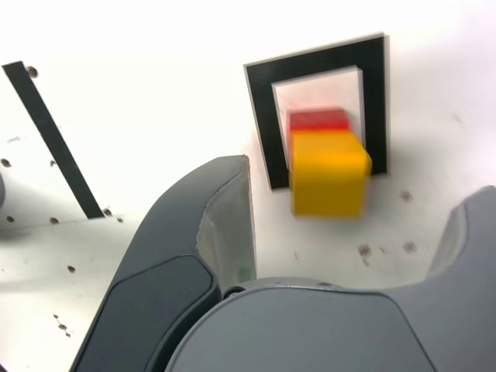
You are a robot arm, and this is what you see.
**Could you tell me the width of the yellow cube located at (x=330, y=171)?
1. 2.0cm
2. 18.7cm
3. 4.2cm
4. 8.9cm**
3.

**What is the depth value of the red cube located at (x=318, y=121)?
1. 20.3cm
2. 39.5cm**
1.

